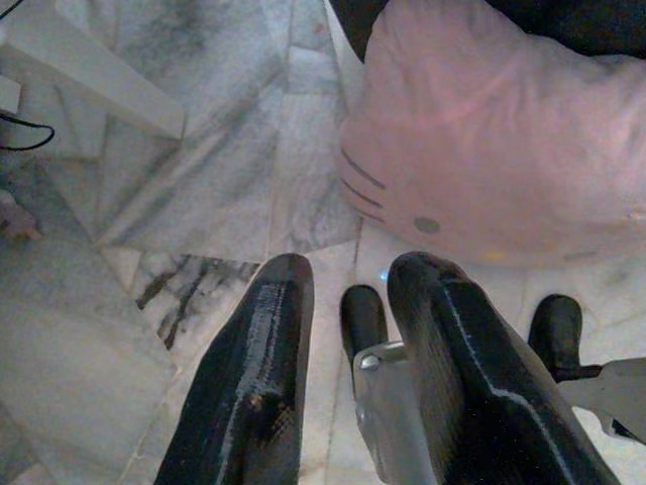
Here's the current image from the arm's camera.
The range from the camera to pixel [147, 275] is 0.679 meters.
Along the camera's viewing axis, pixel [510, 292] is 0.634 meters out.
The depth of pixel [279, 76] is 0.681 meters.
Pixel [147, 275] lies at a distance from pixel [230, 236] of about 0.154 meters.
